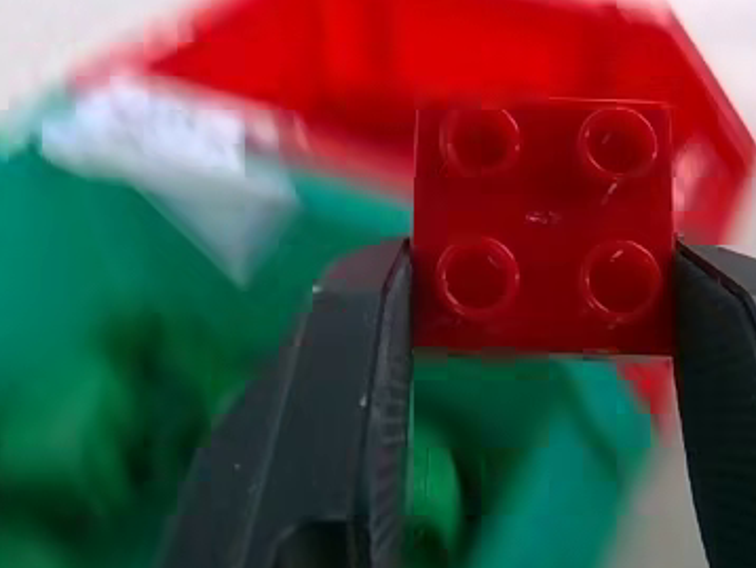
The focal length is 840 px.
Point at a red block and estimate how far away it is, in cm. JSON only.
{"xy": [545, 226], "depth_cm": 9.4}
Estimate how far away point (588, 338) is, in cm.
9.1
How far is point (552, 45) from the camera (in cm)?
28.7
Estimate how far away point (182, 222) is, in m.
0.217
